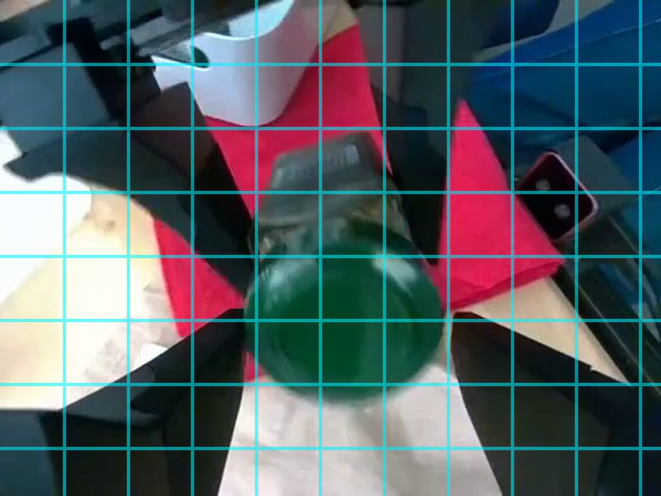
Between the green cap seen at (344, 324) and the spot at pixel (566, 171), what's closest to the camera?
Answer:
green cap seen at (344, 324)
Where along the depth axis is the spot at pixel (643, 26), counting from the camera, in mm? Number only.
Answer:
585
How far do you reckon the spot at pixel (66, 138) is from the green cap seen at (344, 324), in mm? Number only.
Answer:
70
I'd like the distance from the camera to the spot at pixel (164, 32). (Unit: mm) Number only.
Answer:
96
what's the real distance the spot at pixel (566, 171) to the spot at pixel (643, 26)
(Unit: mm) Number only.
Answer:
490
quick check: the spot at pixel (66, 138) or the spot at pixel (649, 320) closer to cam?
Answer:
spot at pixel (66, 138)
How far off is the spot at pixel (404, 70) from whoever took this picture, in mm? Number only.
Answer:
94
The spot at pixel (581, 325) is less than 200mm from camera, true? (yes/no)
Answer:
no
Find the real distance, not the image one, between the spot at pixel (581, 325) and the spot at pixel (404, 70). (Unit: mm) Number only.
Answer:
231
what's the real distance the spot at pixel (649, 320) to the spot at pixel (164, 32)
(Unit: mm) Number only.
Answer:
281
